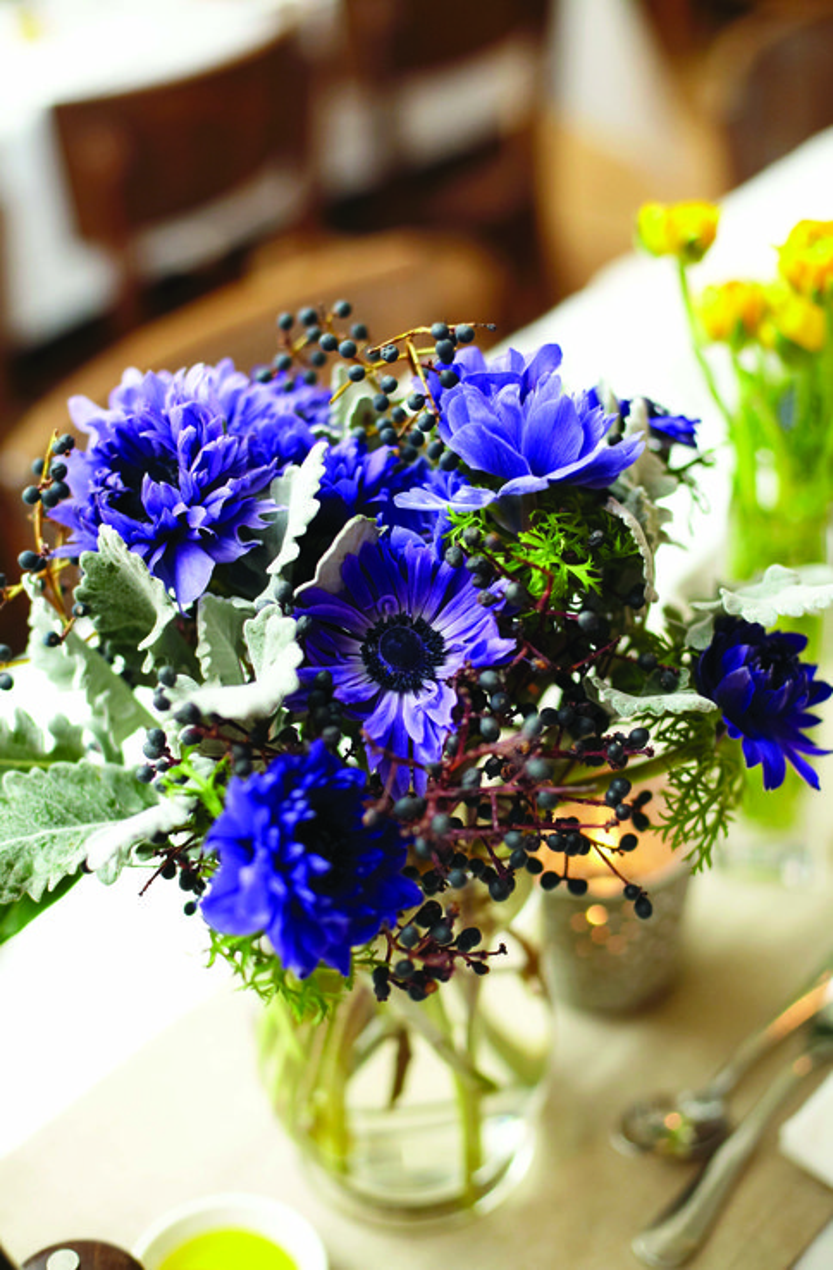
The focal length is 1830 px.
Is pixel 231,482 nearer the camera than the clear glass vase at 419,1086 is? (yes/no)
yes
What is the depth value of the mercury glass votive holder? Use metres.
~0.716 metres
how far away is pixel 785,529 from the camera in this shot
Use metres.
~0.760 metres
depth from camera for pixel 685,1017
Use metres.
~0.745 metres
